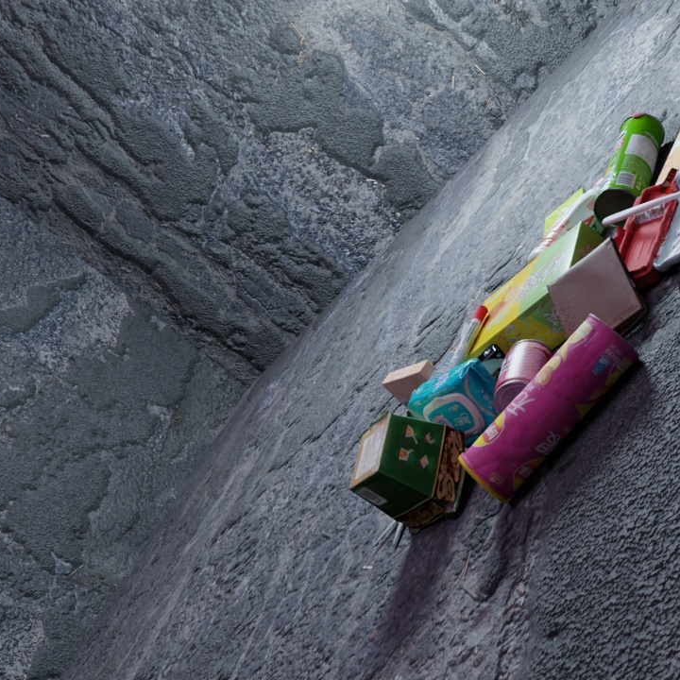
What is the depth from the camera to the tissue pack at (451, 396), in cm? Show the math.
Opposite edges: (414, 418), (477, 359)
Real span parallel to the image plane: about 10.9 cm
Span in the image = sqrt((477 - 414)^2 + (418 - 359)^2) = 86 px
Focal length: about 870 px
Depth = focal length * real span / span in the image = 870 * 10.9 / 86 = 110.3 cm
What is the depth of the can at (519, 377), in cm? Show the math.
Opposite edges: (547, 345), (494, 407)
Real span parallel to the image plane: about 9.6 cm
Span in the image = sqrt((547 - 494)^2 + (407 - 345)^2) = 82 px
Depth = focal length * real span / span in the image = 870 * 9.6 / 82 = 101.9 cm
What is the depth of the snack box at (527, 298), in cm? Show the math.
Opposite edges: (469, 351), (603, 240)
Real span parallel to the image plane: about 23.7 cm
Span in the image = sqrt((603 - 469)^2 + (351 - 240)^2) = 174 px
Depth = focal length * real span / span in the image = 870 * 23.7 / 174 = 118.5 cm
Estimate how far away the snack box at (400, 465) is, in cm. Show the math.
Opposite edges: (409, 416), (409, 528)
Real span parallel to the image plane: about 13.7 cm
Span in the image = 528 - 416 = 112 px
Depth = focal length * real span / span in the image = 870 * 13.7 / 112 = 106.4 cm
